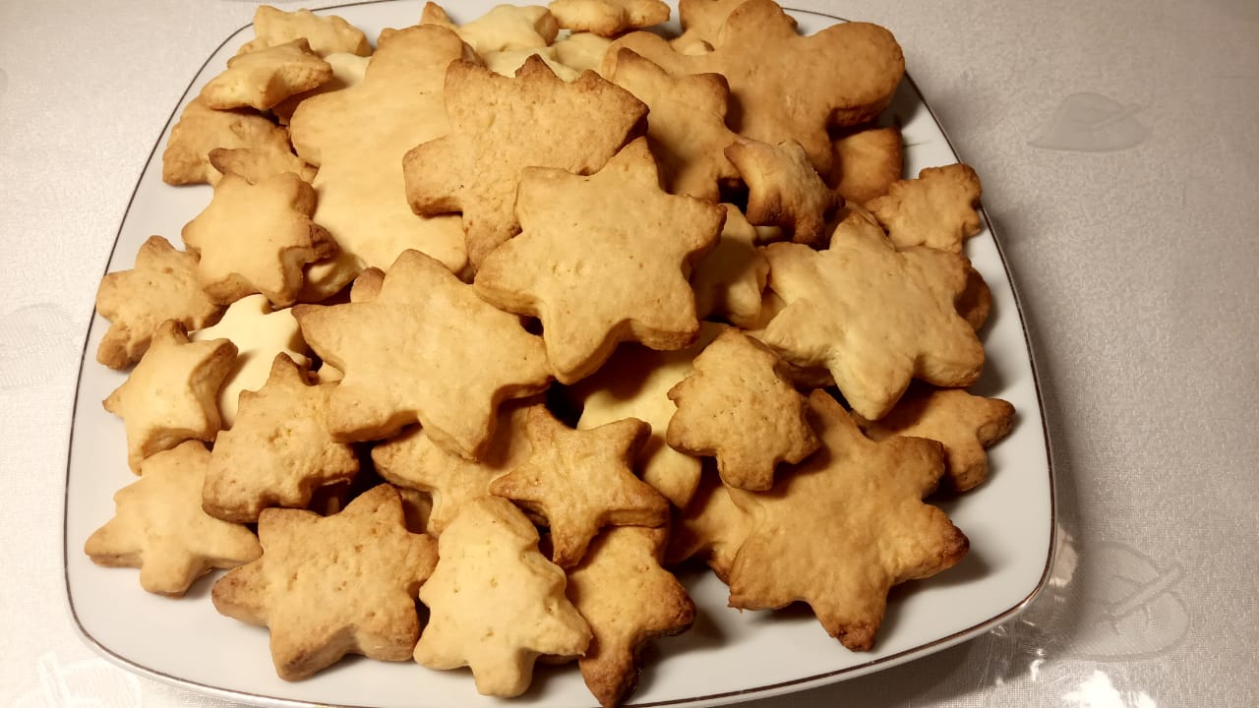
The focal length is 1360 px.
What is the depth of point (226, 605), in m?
0.388
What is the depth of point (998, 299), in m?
0.452
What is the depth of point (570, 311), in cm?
38.7
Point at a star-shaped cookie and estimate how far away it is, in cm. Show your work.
Location: (845, 529)
Edge pixels: (740, 608), (938, 443)
Apparent size = sqrt((938 - 740)**2 + (608 - 443)**2) = 258 px
Actual size ~ 7.5 cm
Distance from the camera = focal length * actual size / apparent size = 1360 * 7.5 / 258 = 39.5 cm
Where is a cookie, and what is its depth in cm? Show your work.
Location: (376, 156)
Edge pixels: (335, 292), (408, 28)
Apparent size = sqrt((408 - 335)**2 + (292 - 28)**2) = 274 px
Actual size ~ 9.1 cm
Distance from the camera = focal length * actual size / apparent size = 1360 * 9.1 / 274 = 45.2 cm
